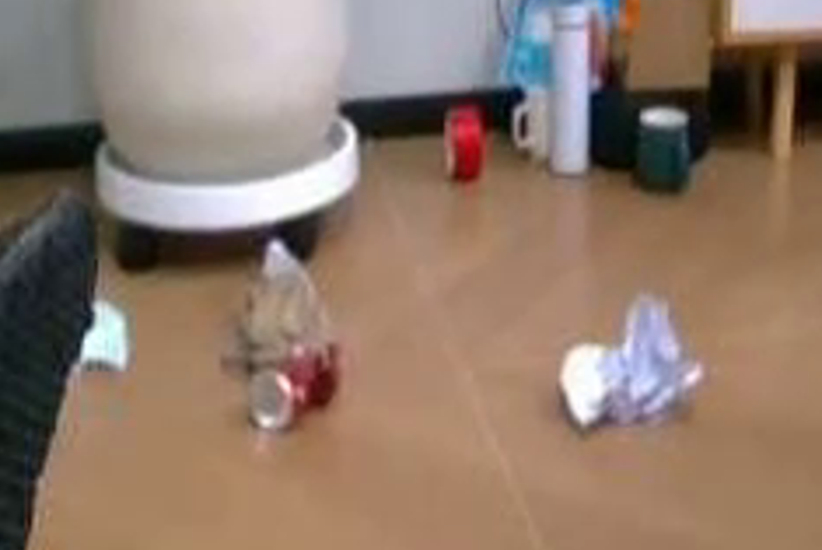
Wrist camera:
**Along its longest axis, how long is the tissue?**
0.15 m

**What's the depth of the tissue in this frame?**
1.28 m

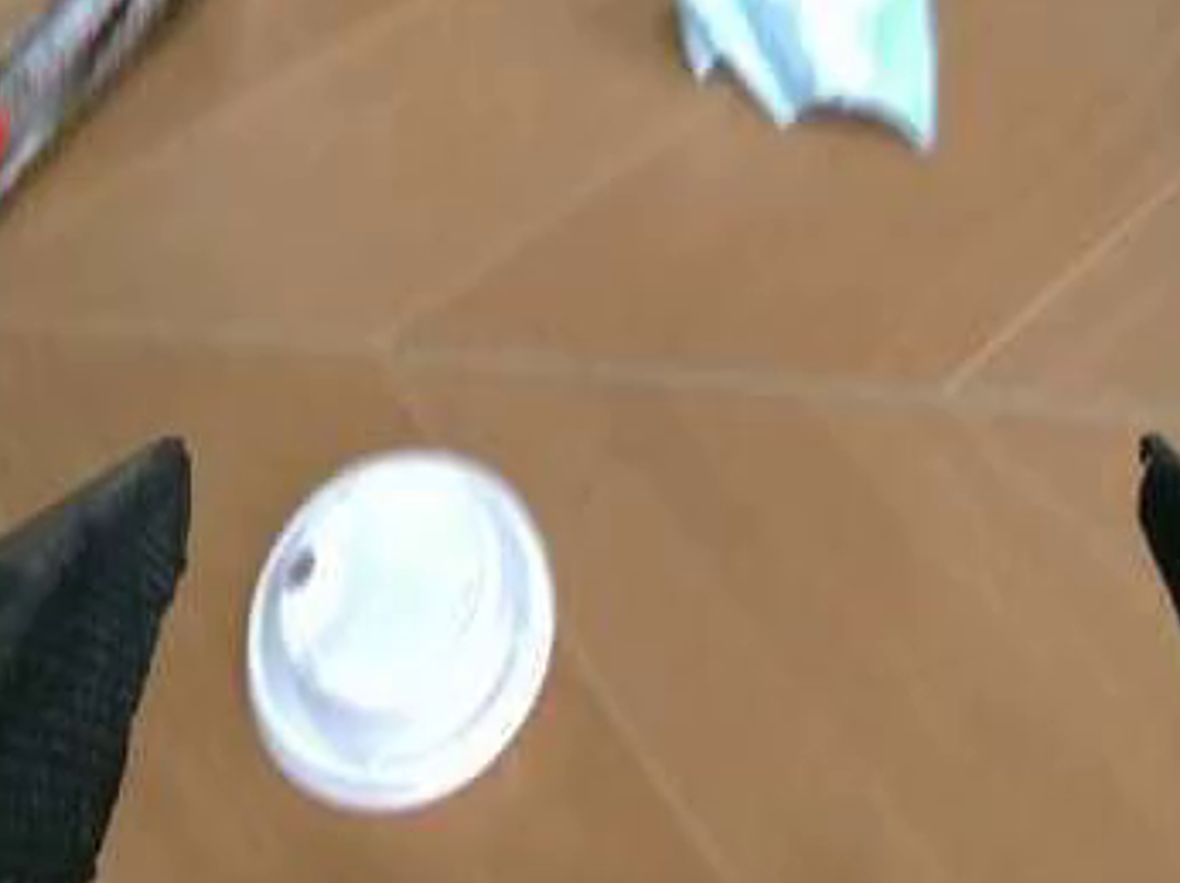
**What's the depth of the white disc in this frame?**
0.33 m

